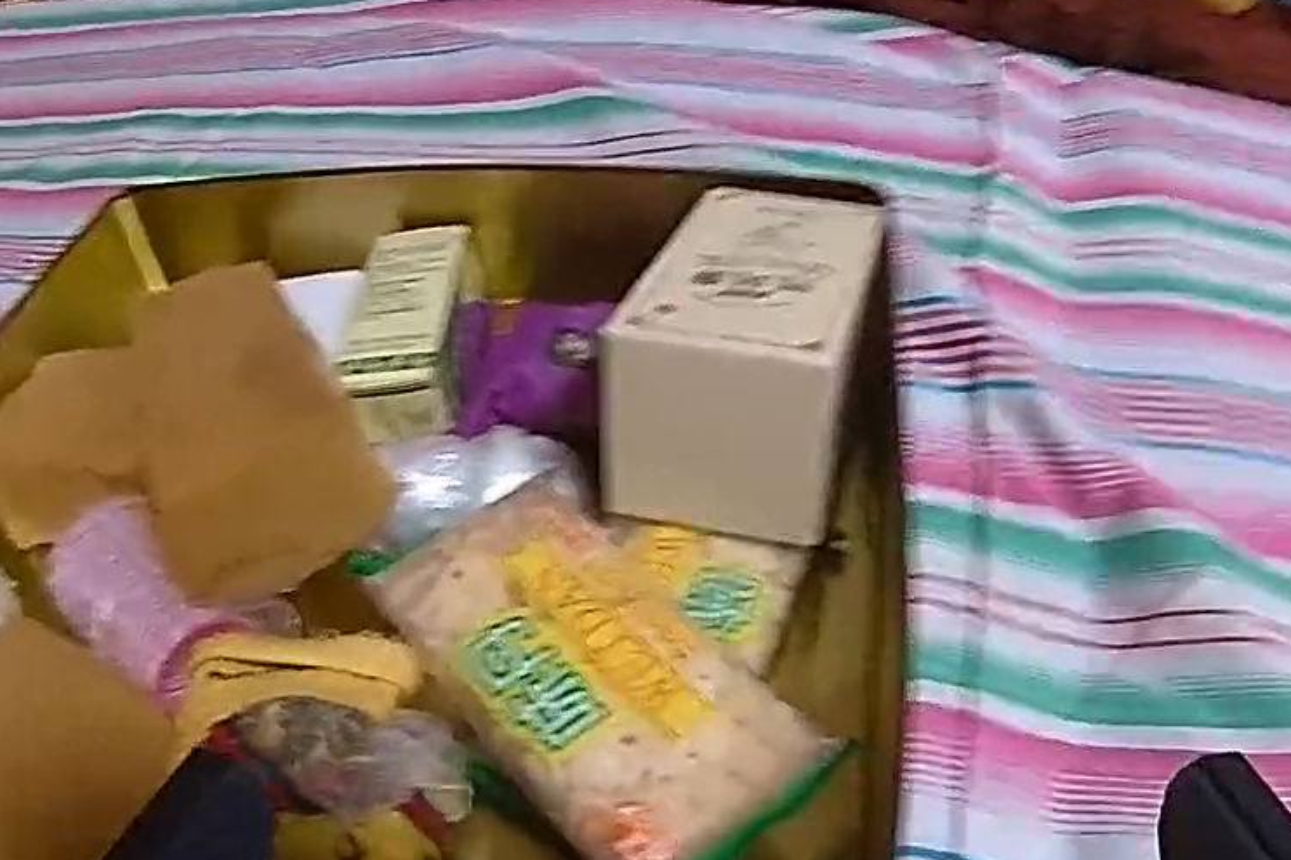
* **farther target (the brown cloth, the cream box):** The brown cloth.
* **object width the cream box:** 55mm.
